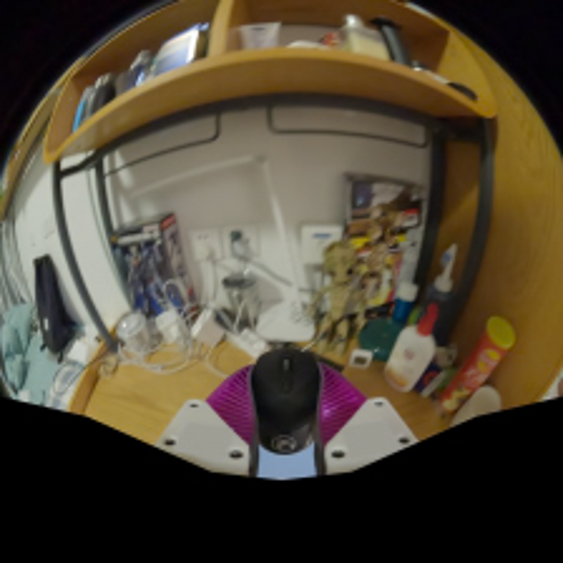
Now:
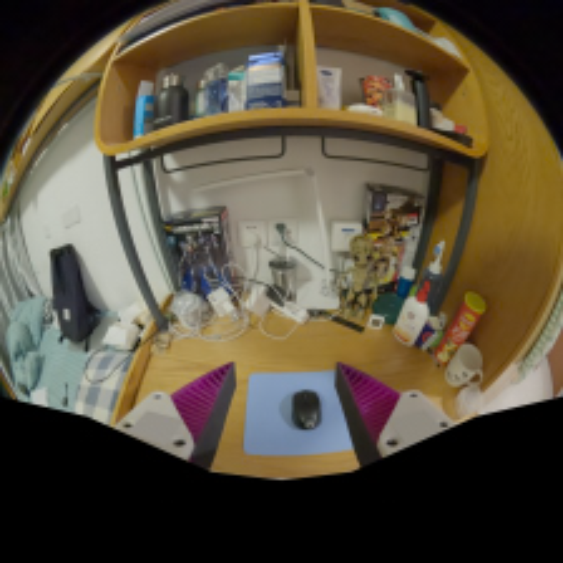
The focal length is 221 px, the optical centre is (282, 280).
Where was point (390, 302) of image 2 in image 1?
[383, 331]
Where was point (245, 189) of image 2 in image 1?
[193, 190]
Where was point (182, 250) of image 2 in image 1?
[128, 264]
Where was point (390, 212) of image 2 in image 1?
[379, 208]
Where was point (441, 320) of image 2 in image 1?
[450, 352]
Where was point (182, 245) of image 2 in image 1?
[127, 258]
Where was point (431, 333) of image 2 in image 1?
[436, 372]
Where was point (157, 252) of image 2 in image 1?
[112, 266]
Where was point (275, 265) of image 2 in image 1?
[230, 283]
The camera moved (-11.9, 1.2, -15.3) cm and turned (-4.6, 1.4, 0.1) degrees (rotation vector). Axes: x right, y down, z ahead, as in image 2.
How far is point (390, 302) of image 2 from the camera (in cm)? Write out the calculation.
Match in image 1: (383, 331)
Lens distortion: too large to triangulate
Depth by eye: about 64.4 cm
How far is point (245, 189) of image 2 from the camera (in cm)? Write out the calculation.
Match in image 1: (193, 190)
Lens distortion: too large to triangulate
Depth by eye: about 59.9 cm
